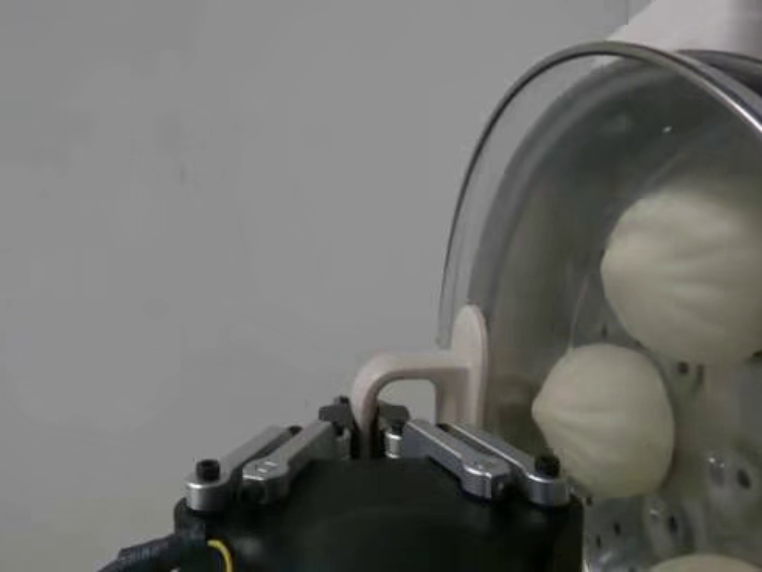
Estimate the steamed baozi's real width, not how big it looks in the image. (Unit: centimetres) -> ~6.1 cm
